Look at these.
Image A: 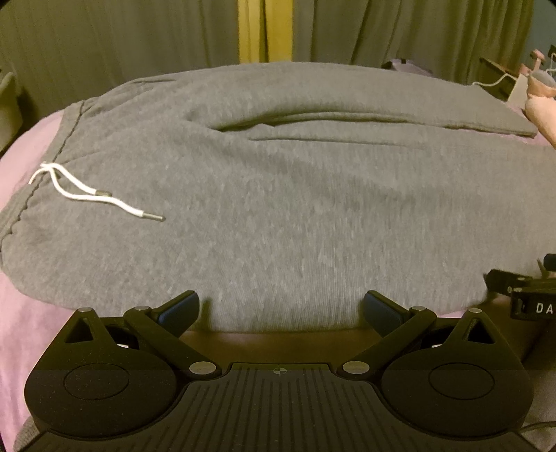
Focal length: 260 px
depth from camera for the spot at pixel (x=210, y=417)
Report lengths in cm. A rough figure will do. 4 cm
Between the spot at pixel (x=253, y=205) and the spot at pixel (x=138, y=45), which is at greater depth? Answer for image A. the spot at pixel (x=138, y=45)
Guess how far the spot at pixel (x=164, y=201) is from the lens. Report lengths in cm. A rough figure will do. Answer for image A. 22 cm
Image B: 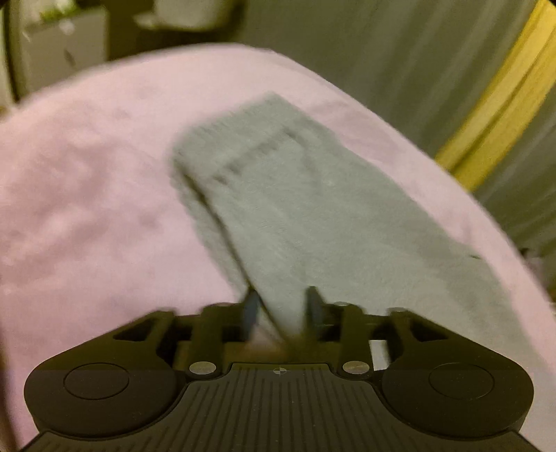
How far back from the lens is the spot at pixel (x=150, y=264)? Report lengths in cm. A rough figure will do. 17 cm
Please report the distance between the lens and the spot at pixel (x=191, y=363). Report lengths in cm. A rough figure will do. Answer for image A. 6 cm
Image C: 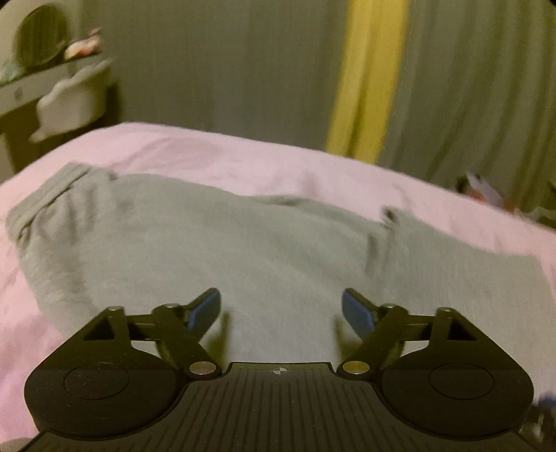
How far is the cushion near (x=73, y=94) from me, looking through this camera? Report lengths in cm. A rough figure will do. 90 cm
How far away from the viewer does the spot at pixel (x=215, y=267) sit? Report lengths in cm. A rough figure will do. 24 cm
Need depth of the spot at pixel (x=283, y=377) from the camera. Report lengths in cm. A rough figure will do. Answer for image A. 6 cm
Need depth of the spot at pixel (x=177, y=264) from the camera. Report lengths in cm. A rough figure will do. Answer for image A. 18 cm
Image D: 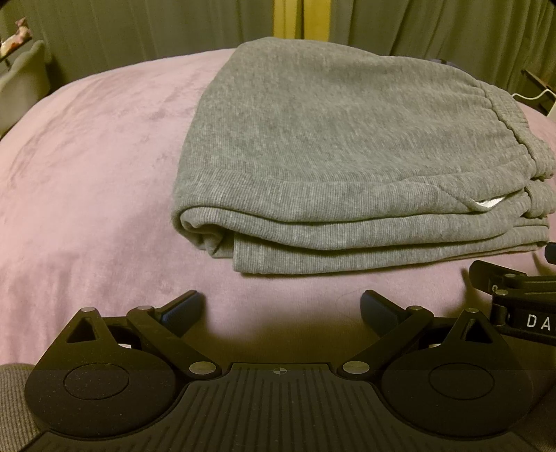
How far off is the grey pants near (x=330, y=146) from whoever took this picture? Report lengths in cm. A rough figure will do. 17 cm
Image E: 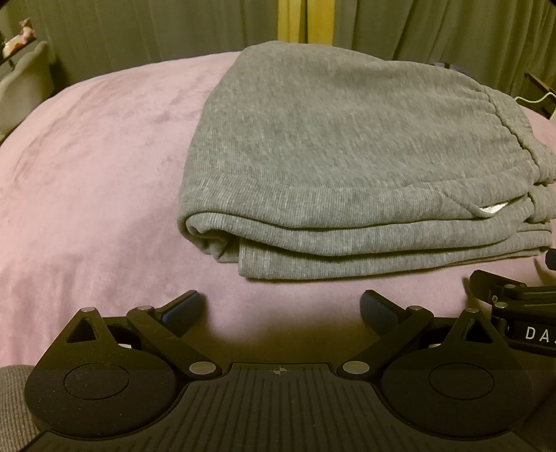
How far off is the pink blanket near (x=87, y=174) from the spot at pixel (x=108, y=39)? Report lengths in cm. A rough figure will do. 130 cm
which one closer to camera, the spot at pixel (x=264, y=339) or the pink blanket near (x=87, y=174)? the spot at pixel (x=264, y=339)
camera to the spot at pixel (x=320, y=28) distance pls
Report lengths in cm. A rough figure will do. 85 cm
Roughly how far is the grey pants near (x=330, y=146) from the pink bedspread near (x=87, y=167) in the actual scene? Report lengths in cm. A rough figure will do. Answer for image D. 25 cm
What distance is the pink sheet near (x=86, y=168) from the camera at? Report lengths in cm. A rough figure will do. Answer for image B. 19 cm
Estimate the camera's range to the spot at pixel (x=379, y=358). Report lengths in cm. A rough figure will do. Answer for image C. 7 cm
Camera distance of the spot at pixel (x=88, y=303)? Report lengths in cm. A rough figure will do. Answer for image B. 14 cm
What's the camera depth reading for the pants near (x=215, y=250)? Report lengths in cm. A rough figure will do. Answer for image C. 25 cm
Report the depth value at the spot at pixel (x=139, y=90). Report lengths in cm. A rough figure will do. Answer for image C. 123 cm
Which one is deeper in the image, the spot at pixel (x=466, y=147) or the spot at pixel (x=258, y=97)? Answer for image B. the spot at pixel (x=466, y=147)
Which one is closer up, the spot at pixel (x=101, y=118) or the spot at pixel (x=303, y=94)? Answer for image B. the spot at pixel (x=101, y=118)
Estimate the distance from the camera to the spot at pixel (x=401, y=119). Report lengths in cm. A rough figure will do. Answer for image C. 98 cm
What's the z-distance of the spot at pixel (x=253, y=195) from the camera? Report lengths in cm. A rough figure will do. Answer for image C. 34 cm
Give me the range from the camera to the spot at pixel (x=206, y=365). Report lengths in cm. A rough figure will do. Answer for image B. 6 cm
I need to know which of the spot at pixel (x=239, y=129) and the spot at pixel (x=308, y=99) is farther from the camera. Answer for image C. the spot at pixel (x=239, y=129)
